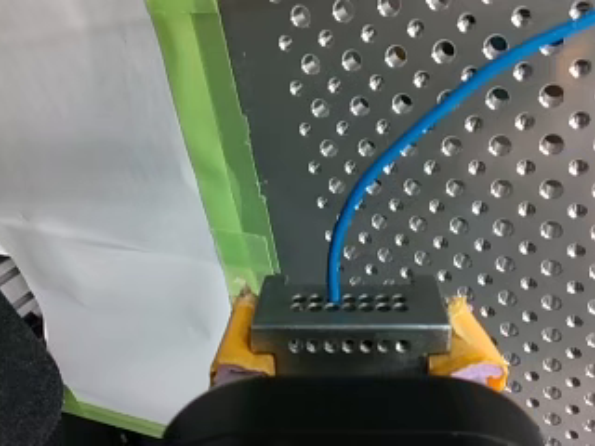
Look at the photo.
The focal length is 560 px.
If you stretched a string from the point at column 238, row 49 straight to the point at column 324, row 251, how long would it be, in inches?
4 in
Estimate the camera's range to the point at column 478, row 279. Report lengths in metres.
0.27 m
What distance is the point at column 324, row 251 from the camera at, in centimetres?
31 cm
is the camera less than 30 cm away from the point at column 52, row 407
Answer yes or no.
No
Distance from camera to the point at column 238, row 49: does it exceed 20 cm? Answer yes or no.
Yes
